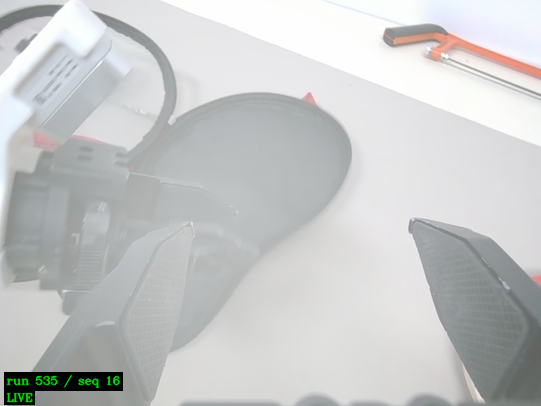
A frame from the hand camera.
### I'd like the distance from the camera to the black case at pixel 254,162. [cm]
The black case at pixel 254,162 sits about 28.4 centimeters away.

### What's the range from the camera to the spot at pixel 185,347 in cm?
I'd estimate 19.1 centimeters.

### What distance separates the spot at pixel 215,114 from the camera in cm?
I'd say 31.7 centimeters.

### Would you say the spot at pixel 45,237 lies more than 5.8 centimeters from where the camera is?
yes

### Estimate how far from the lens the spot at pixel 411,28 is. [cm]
Roughly 46.1 centimeters from the viewpoint.

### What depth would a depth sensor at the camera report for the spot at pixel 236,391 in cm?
It's roughly 17.8 centimeters from the lens.

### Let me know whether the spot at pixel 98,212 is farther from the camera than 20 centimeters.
no

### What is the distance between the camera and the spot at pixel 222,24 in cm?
Around 44.8 centimeters.

